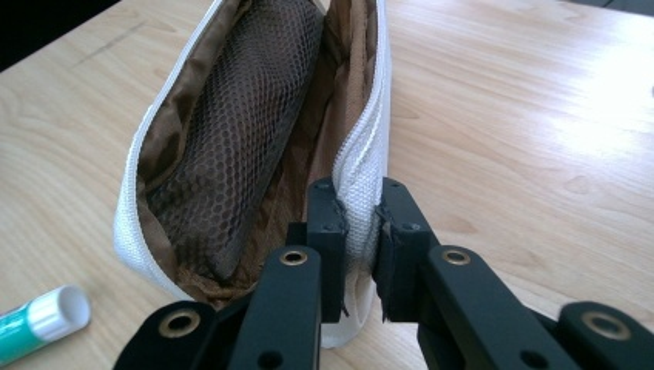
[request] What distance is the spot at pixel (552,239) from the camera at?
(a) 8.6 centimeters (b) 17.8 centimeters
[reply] b
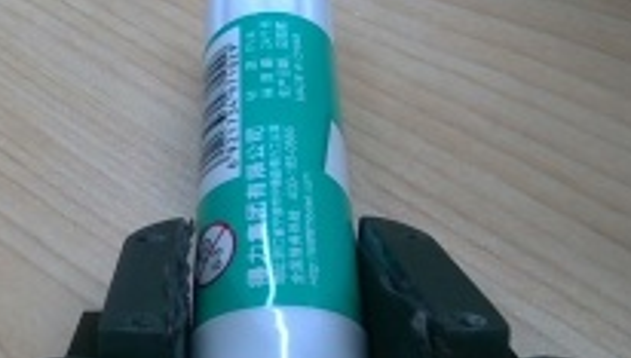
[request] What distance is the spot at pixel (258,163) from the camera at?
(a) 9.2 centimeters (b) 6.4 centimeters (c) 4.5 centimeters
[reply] a
